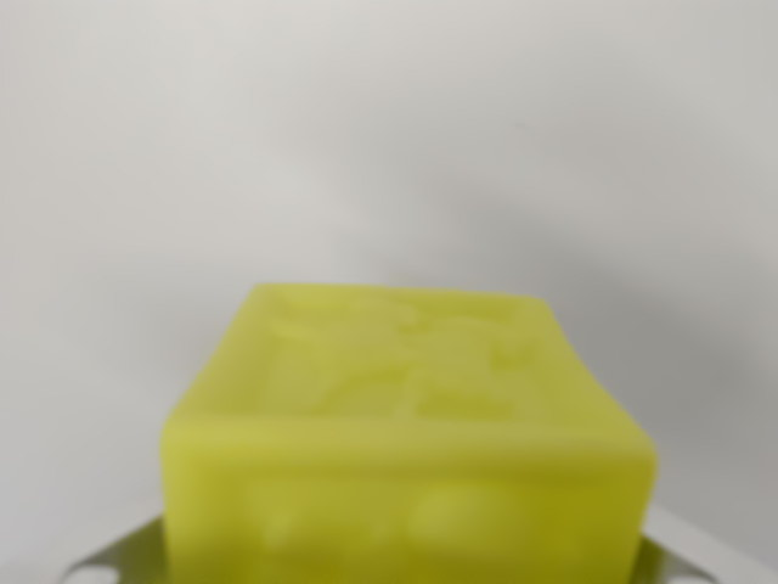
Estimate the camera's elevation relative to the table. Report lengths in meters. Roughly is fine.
It's 0.19 m up.

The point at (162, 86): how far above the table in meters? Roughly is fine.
It's 0.00 m up.

